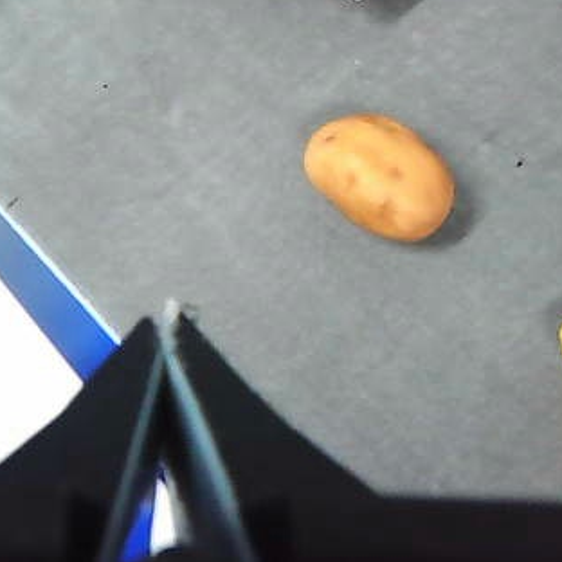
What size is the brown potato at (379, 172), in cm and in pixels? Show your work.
Actual size ~ 8.9 cm
Edge pixels: (325, 124), (439, 226)
Apparent size = sqrt((439 - 325)**2 + (226 - 124)**2) = 153 px
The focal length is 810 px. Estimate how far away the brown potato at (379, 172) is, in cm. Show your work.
Depth = focal length * actual size / apparent size = 810 * 8.9 / 153 = 47.1 cm
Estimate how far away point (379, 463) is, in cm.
43.4
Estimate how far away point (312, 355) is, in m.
0.47
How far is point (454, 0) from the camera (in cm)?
57.1
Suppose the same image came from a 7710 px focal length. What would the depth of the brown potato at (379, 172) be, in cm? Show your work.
Depth = focal length * actual size / apparent size = 7710 * 8.9 / 153 = 448.5 cm
